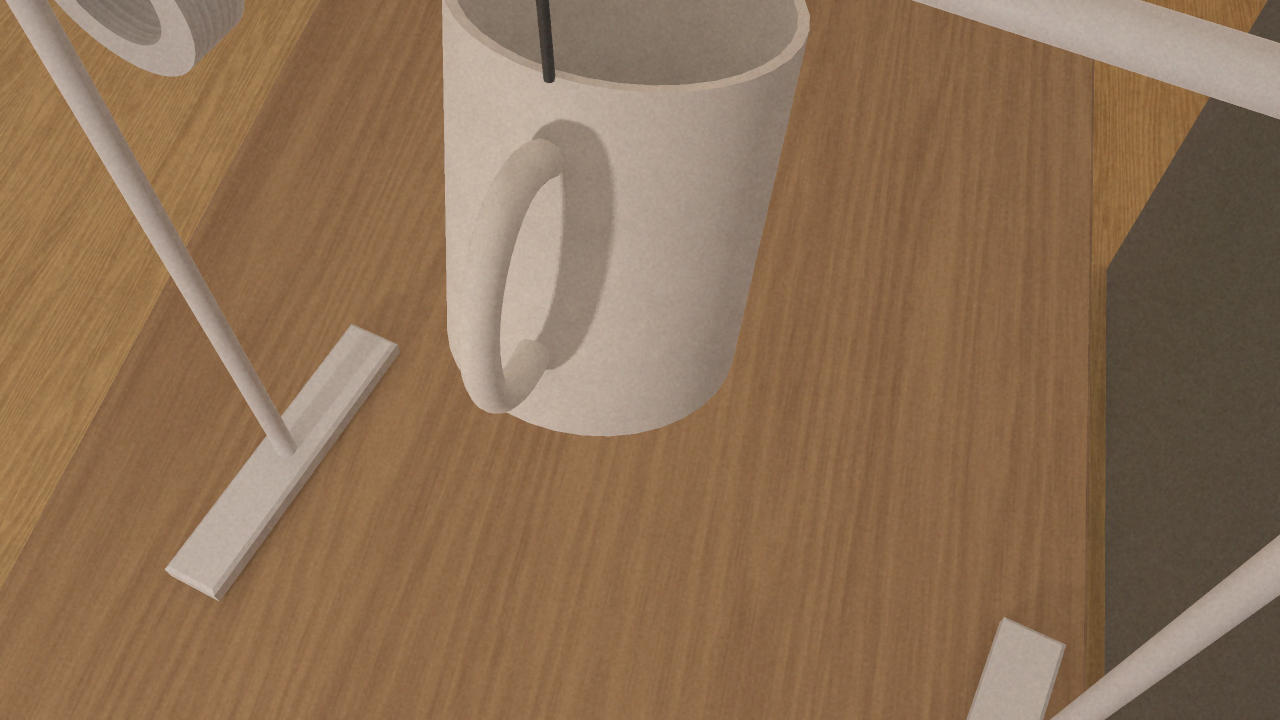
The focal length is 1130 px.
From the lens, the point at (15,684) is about 528 mm away.
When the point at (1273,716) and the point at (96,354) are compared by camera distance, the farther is the point at (96,354).
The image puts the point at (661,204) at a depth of 271 mm.
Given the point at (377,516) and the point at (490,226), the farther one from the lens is the point at (377,516).
